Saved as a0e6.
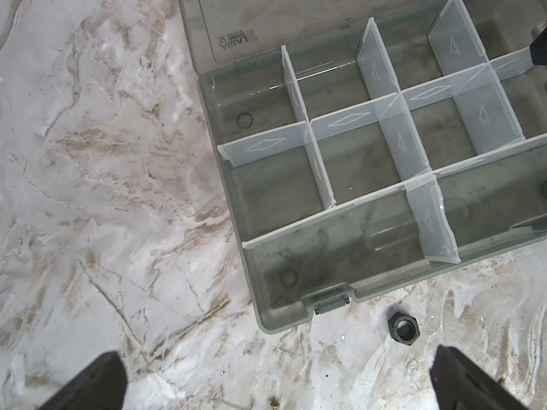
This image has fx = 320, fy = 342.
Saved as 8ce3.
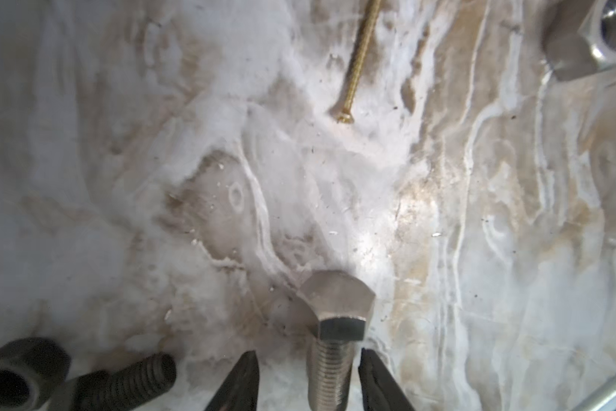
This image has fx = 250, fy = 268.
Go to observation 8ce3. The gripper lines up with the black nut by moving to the left.
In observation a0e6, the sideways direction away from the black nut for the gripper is left.
